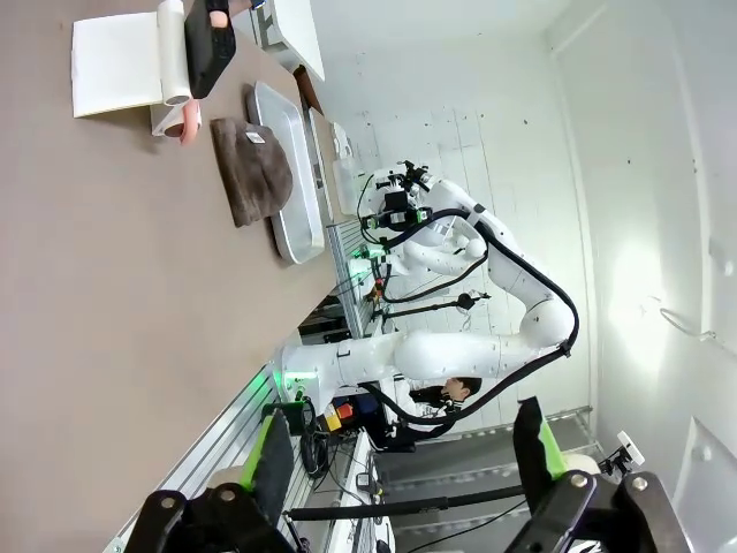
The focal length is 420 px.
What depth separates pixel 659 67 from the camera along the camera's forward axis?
5.595 feet

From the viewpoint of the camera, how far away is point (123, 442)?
0.965ft

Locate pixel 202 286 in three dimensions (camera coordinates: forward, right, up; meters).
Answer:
(0.478, -0.201, -0.004)

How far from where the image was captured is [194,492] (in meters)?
0.555

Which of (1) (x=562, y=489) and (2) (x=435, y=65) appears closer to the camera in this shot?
(1) (x=562, y=489)

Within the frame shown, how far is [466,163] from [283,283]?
318.6 centimetres

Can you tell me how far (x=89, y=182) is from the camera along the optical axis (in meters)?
0.301

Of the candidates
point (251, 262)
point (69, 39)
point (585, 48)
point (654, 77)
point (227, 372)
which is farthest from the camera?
point (585, 48)

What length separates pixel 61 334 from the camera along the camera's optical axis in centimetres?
25.2

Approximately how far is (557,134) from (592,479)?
152.19 inches

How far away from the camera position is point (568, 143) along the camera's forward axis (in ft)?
10.837

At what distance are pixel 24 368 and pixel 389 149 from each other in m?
3.744

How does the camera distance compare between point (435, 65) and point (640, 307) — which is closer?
point (640, 307)

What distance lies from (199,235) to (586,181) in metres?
3.445

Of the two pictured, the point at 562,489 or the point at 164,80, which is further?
the point at 164,80

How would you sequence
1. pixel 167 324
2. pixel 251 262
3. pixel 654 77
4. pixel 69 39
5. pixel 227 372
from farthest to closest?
pixel 654 77 > pixel 251 262 > pixel 227 372 > pixel 167 324 > pixel 69 39

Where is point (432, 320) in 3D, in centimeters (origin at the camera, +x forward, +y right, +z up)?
(374.7, 57.6, -34.2)

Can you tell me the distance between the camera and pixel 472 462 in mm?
3657

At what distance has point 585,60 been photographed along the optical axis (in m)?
2.532

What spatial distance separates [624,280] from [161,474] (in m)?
3.247

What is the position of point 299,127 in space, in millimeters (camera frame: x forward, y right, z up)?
(963, -168, 379)

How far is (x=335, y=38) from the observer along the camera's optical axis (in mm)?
3232

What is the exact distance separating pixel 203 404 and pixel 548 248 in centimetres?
361.5
